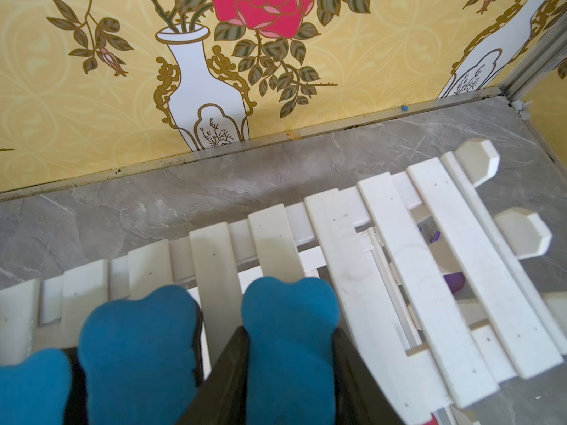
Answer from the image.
The picture puts the spot at pixel x=110, y=67 at a depth of 31.3 cm.
The camera sees the spot at pixel x=34, y=251 at a depth of 40.9 cm.
Comparing the spot at pixel x=236, y=128 and the spot at pixel x=135, y=51, the more distant object is the spot at pixel x=236, y=128.
The distance of the spot at pixel x=204, y=108 from the spot at pixel x=135, y=51 is about 12.2 cm.
A straight line from the spot at pixel x=34, y=251 to the spot at pixel x=110, y=67 would be 32.6 cm long.
Between the spot at pixel x=204, y=108 and the spot at pixel x=322, y=406, the greater distance from the camera belongs to the spot at pixel x=204, y=108.
The spot at pixel x=83, y=66 sits 30.4 cm from the camera.
